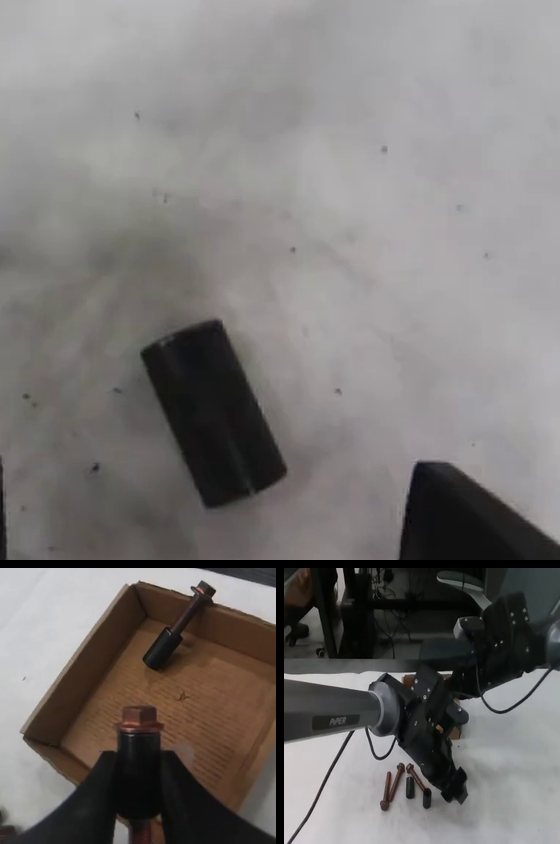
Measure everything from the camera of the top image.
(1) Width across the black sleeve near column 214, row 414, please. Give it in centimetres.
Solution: 1.8 cm
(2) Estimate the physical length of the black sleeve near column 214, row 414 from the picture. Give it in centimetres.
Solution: 3.5 cm
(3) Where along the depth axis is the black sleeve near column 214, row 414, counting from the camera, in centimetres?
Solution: 13.9 cm
